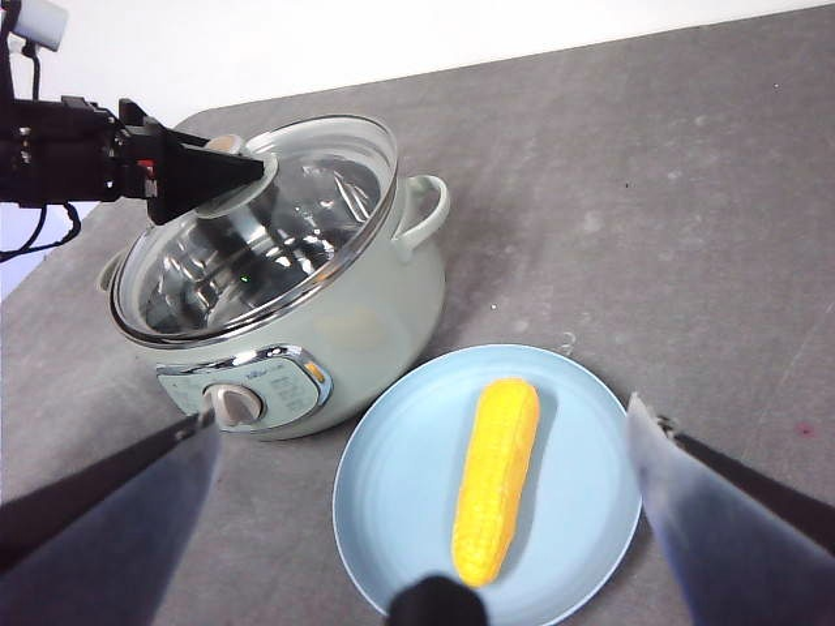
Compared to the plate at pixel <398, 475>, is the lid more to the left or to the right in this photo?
left
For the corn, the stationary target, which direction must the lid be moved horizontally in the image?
right
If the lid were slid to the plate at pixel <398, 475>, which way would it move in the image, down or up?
down
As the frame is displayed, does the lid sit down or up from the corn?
up
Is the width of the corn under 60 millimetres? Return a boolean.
True
